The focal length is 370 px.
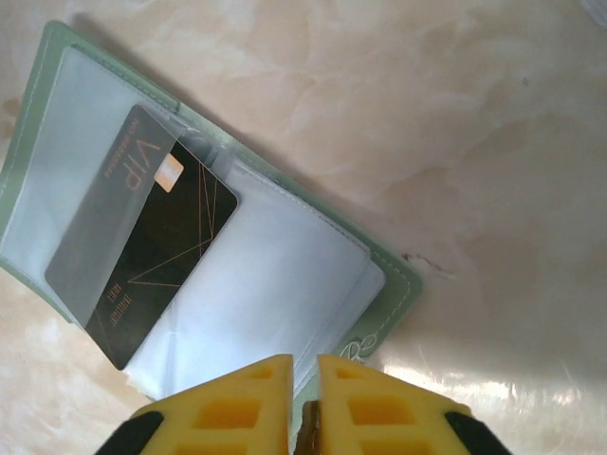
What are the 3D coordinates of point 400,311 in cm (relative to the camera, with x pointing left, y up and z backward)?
(-3.1, -2.5, -11.8)

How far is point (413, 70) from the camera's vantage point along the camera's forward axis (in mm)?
109

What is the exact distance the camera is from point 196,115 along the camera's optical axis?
13.2cm

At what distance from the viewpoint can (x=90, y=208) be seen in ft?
0.460

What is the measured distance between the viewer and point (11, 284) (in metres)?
0.169

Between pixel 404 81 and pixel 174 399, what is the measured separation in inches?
4.01

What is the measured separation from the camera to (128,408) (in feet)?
0.514

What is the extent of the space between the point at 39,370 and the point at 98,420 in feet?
0.123

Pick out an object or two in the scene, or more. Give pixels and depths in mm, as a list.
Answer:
- card holder (285, 275): 125 mm

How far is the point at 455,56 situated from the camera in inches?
4.15

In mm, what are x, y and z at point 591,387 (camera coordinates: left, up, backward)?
(-81, -44, -104)

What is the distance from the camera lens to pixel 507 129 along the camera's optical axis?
104 mm

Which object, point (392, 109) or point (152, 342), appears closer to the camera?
point (392, 109)

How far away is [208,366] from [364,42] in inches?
4.81

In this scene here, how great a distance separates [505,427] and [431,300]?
1.77 inches

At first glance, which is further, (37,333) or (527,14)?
(37,333)

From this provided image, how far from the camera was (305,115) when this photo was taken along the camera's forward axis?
120 millimetres
